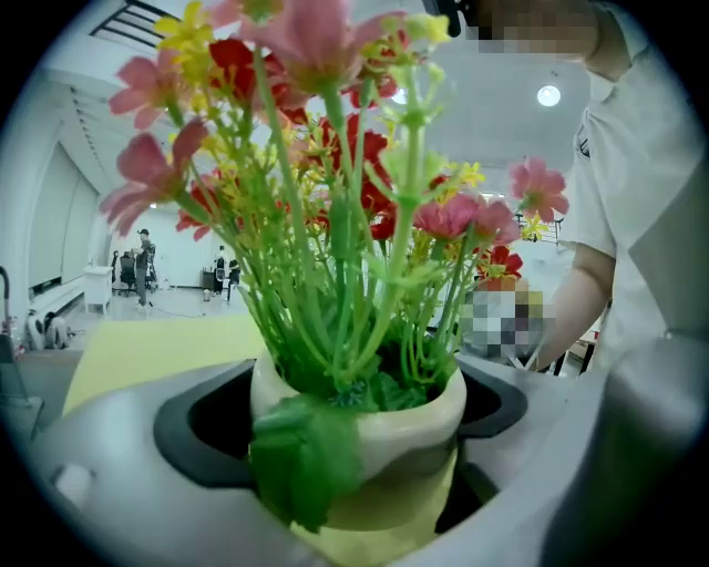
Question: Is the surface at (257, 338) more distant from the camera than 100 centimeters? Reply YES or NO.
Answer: NO

